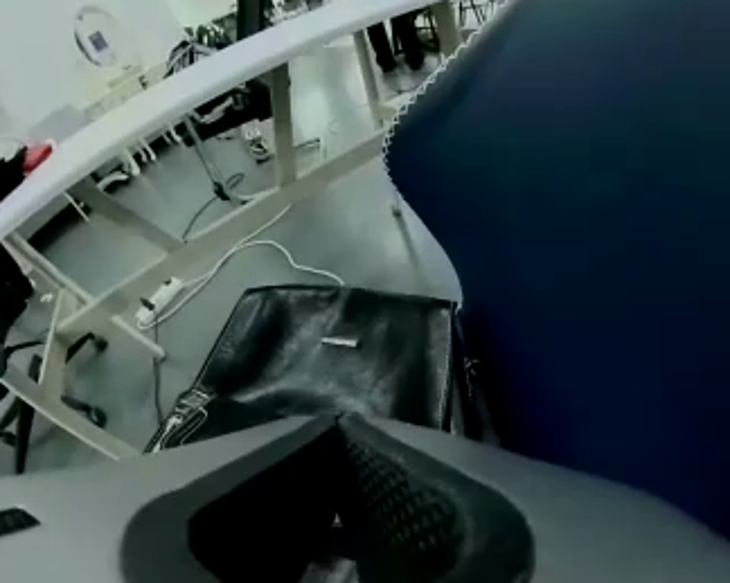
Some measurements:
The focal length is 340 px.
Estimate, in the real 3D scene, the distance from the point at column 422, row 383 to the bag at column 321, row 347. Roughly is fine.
10cm
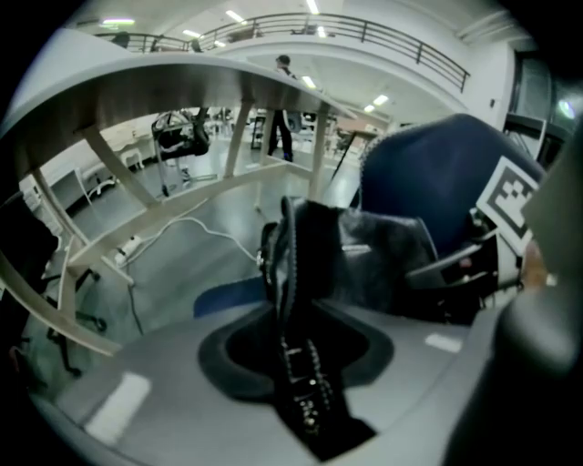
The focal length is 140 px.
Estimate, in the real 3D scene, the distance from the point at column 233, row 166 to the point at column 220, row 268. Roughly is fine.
53cm
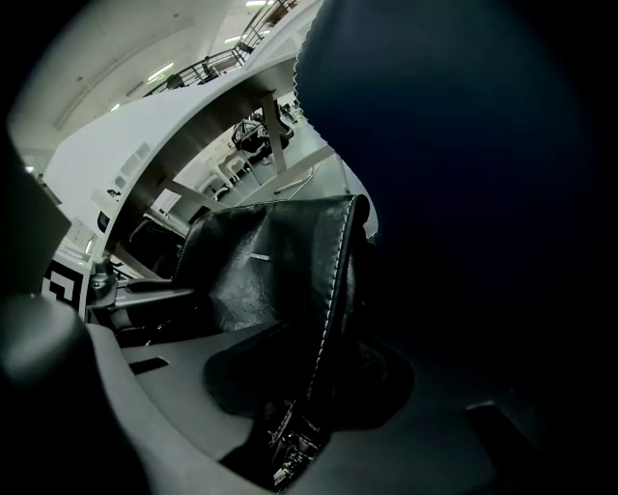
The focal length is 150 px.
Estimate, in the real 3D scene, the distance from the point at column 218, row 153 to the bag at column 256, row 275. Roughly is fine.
333cm
